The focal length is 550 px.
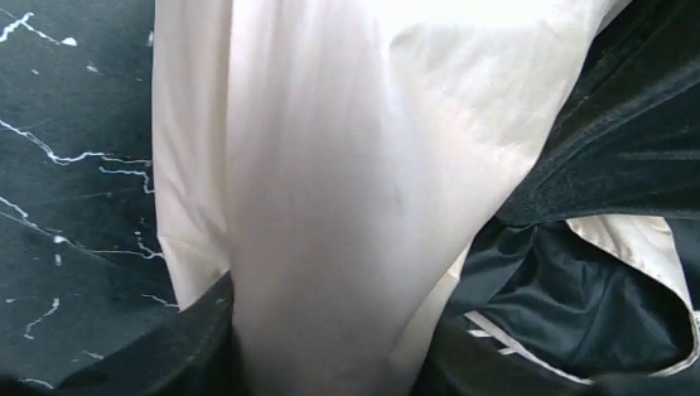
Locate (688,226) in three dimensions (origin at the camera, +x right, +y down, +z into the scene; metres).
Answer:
(0.123, 0.010, 0.203)

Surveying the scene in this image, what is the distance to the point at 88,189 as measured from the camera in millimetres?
130

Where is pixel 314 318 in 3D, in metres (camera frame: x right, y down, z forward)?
(-0.006, 0.020, 0.090)

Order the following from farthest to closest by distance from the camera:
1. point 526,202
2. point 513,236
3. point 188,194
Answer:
point 513,236, point 526,202, point 188,194

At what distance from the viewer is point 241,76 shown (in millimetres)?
86

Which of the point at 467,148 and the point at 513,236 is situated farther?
the point at 513,236

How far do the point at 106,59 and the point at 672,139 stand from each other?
0.408 ft

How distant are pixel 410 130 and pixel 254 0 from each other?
0.030 metres

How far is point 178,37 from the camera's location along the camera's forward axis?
4.26 inches

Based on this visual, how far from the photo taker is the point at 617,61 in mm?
109

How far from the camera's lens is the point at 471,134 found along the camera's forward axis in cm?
8.5

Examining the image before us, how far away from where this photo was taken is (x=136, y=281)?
14.1 centimetres

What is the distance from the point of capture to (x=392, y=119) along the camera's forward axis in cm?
7.8

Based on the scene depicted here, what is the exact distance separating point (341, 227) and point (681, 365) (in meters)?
0.177

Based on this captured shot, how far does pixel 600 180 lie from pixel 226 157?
86 millimetres

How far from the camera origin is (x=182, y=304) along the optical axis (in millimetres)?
127

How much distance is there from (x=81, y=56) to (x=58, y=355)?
0.255ft

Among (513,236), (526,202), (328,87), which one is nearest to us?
(328,87)

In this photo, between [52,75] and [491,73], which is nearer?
[491,73]

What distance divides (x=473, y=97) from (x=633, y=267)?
5.13 inches

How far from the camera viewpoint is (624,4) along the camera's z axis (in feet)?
0.348

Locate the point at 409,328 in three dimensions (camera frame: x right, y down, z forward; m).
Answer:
(0.010, 0.022, 0.093)

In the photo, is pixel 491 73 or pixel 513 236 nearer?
pixel 491 73
